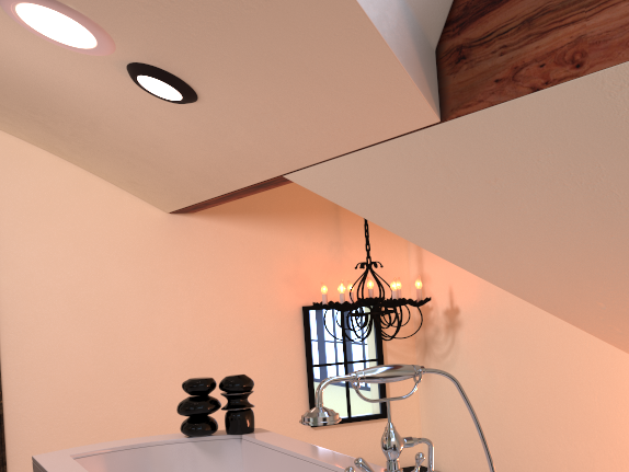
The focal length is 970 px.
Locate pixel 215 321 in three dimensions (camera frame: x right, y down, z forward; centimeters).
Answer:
(-50, 43, 488)

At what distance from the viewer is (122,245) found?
186 inches

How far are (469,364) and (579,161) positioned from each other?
2.81 meters

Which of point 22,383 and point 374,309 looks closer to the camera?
point 22,383

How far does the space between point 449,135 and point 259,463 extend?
1.37 metres

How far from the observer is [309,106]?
2.74 m

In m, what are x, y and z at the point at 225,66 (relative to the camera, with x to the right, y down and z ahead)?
(-0.25, -0.47, 2.72)

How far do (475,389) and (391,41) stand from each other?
2922 millimetres

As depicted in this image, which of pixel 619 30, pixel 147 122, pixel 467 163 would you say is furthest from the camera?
pixel 147 122

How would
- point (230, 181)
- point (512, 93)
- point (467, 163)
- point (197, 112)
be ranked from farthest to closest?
point (230, 181) > point (197, 112) > point (467, 163) > point (512, 93)

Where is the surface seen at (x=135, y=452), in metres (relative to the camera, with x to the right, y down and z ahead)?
(-0.61, 0.74, 3.29)

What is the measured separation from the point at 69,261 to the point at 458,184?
254 cm

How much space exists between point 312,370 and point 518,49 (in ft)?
10.2

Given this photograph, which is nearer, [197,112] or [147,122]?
[197,112]

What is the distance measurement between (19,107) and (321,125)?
5.65 ft

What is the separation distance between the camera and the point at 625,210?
85.3 inches

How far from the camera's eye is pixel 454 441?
5019 mm

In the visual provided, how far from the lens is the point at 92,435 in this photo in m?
4.60

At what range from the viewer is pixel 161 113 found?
336cm

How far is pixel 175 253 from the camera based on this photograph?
4821 millimetres

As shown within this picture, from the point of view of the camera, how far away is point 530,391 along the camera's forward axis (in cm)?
439

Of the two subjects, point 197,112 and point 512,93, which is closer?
point 512,93

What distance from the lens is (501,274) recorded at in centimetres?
279
